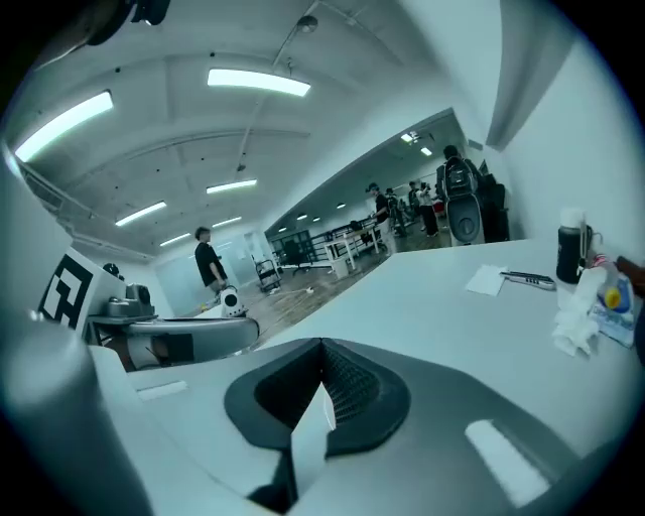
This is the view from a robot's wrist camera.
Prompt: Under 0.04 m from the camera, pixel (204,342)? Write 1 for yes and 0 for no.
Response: 0

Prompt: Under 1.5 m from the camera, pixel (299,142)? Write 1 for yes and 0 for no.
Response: 0

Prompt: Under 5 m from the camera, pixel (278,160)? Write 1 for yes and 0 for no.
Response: 1

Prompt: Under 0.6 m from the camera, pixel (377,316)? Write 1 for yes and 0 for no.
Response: 1

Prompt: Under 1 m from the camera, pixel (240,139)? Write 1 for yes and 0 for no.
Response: 0

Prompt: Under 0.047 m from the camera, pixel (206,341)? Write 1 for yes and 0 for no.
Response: 0

